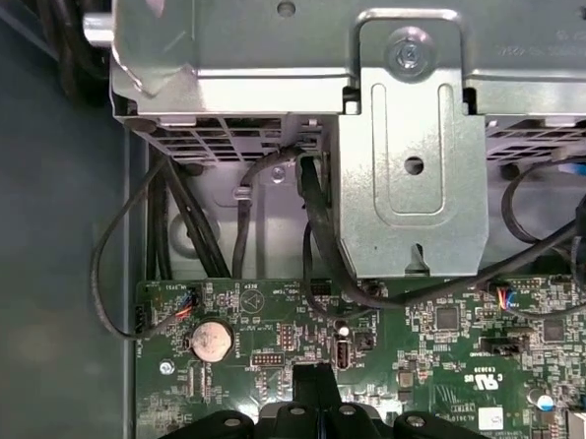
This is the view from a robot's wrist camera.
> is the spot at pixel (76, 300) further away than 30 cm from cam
No.
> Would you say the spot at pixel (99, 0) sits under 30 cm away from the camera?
Yes.
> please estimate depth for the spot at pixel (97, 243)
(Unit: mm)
Roughly 167 mm.
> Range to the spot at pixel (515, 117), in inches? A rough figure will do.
Roughly 5 in.
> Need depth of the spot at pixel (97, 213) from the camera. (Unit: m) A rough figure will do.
Roughly 0.17 m.
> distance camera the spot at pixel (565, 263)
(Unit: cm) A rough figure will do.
Roughly 21 cm.
